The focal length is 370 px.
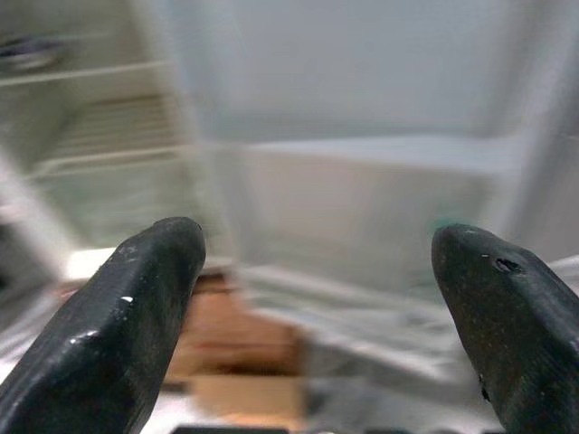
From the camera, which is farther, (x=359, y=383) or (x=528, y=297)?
(x=359, y=383)

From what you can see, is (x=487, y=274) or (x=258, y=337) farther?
(x=258, y=337)

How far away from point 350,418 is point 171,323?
0.84 m

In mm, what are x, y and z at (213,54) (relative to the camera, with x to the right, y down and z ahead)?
(-84, -176, 385)

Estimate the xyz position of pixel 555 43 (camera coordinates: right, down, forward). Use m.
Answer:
(0.191, -0.128, 0.262)

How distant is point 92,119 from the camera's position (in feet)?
2.67

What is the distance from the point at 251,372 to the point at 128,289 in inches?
33.12

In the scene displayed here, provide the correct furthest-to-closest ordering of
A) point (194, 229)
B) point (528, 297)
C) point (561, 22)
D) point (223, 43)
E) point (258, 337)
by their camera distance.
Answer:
1. point (258, 337)
2. point (223, 43)
3. point (561, 22)
4. point (194, 229)
5. point (528, 297)

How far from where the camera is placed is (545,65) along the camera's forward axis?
276mm

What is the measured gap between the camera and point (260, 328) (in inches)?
30.26

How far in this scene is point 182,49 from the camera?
0.36 meters

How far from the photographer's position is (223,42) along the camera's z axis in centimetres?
37.7

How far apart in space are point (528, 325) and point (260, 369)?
32.73 inches

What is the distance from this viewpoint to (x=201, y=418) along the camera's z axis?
2.669ft

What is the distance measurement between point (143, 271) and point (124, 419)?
26mm

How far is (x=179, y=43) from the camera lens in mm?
353

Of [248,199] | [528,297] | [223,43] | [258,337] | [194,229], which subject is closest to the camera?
[528,297]

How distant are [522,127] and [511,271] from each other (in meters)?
0.31

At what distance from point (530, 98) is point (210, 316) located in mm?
695

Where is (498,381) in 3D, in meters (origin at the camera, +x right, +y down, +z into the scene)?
(0.041, 0.032, 0.072)

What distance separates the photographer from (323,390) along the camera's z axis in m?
0.83

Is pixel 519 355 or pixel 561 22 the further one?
pixel 561 22

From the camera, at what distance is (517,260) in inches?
2.85
